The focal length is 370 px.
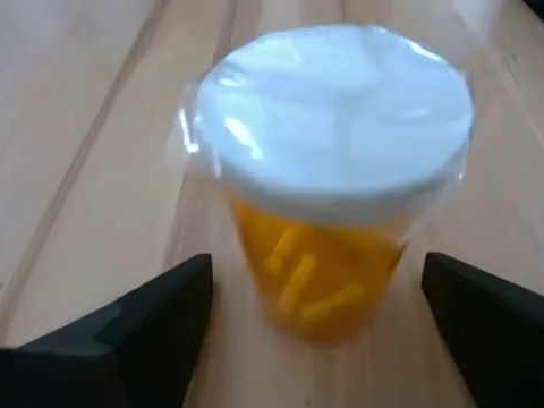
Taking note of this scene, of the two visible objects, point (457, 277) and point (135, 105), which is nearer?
point (457, 277)

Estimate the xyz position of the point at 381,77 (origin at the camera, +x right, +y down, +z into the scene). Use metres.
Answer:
(0.018, -0.021, 0.061)

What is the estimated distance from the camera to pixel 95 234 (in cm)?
12.5

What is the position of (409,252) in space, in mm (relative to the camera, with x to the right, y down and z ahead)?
(44, 15, 115)

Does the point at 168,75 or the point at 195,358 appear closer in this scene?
the point at 195,358

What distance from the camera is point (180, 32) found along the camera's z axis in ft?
0.664

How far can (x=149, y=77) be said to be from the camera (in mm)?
178

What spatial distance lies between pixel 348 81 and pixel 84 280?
99 millimetres

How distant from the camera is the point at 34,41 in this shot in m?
0.202

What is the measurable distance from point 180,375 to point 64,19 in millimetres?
220

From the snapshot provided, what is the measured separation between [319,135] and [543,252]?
10.2 centimetres

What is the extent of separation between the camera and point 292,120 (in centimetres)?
5.6

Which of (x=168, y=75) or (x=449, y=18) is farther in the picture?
(x=449, y=18)

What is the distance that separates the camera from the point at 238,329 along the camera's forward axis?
10.3cm

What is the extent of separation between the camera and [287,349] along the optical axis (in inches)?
3.90

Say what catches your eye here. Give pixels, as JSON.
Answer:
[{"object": "white cap", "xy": [332, 113]}]

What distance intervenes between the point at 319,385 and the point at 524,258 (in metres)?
0.076

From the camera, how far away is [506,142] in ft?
0.464
